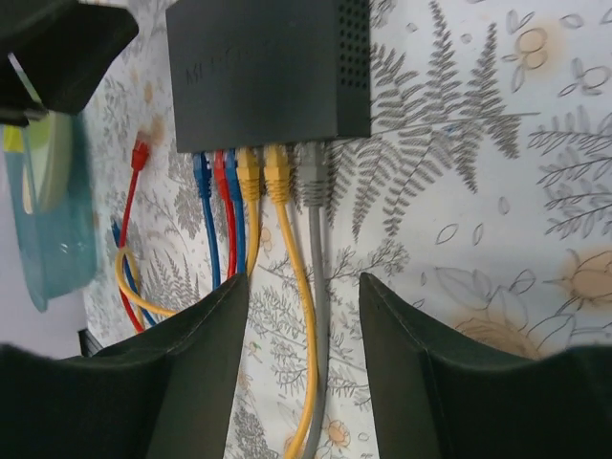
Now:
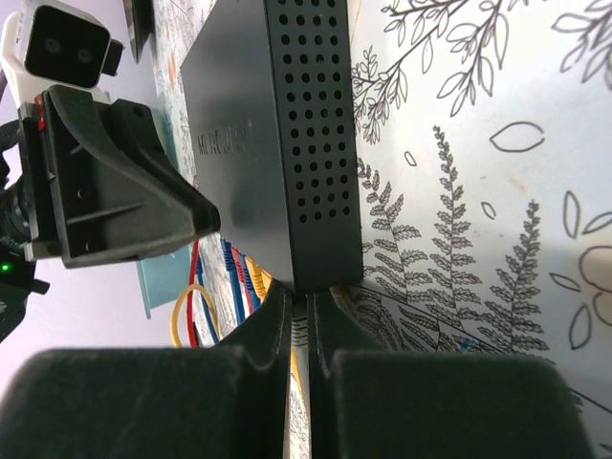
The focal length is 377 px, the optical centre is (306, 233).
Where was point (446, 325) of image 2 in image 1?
[437, 124]
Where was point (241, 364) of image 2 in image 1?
on the gripper
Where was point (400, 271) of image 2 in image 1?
[400, 106]
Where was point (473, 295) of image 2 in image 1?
[457, 94]
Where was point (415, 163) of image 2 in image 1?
[416, 29]
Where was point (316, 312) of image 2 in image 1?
on the gripper
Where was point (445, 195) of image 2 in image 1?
[437, 41]
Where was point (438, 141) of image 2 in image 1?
[433, 9]
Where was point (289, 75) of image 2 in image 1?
out of view
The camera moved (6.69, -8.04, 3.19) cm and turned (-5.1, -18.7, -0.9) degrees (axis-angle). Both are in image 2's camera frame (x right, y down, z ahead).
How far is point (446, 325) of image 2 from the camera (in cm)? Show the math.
In image 1: (437, 124)
Lens distortion: small
With the camera's turn undone = (437, 124) rotated by (5.1, 18.7, 0.9) degrees = (610, 64)
Parallax in y = 64 - 325 = -261 px
Pixels from centre = 64 - 233 = -169 px
Depth = (focal length * move down - pixels from centre * move ahead) / parallax = (377 * (-8.04) - (-169) * 3.19) / (-261) = (-3031.08 - (-539.11)) / (-261) = -2491.97 / (-261) = 9.5 cm
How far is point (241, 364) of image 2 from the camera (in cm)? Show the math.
In image 1: it moves with the camera, so can't triangulate
Depth by eye: about 3.7 cm
